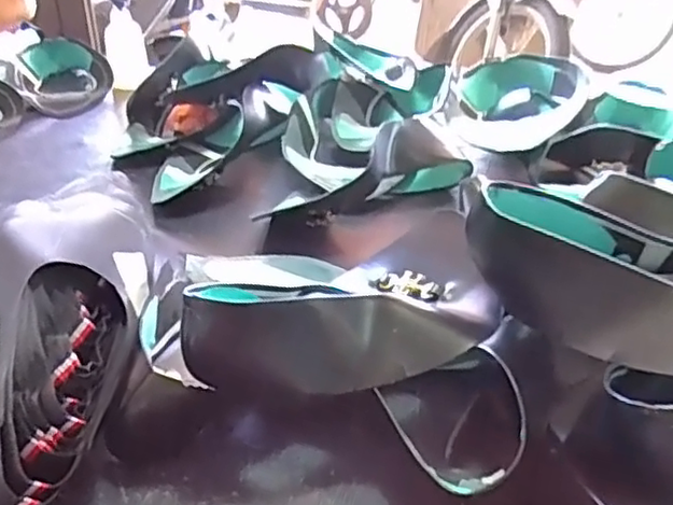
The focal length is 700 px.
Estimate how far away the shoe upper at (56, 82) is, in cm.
115.4
